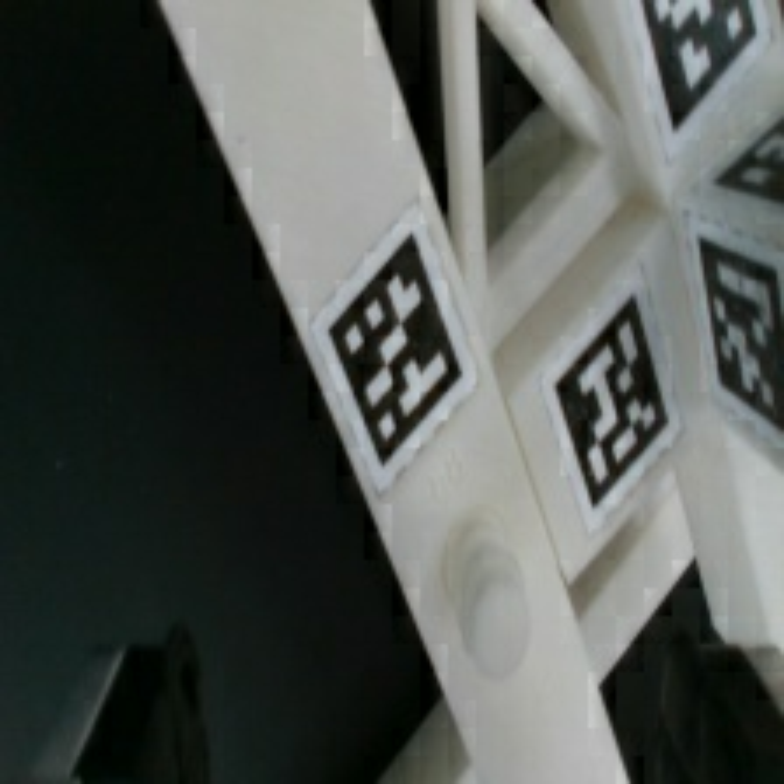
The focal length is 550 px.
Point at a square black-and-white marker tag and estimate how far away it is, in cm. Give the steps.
Position in the image: (393, 344)
Edges: (334, 374), (461, 324)
Size in the image = sqrt((461 - 334)^2 + (374 - 324)^2) = 136 px
Actual size ≈ 2.6 cm
Distance from the camera = focal length * actual size / size in the image = 550 * 2.6 / 136 = 10.5 cm
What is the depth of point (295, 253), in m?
0.103
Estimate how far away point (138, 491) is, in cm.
20.7
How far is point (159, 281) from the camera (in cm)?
19.6
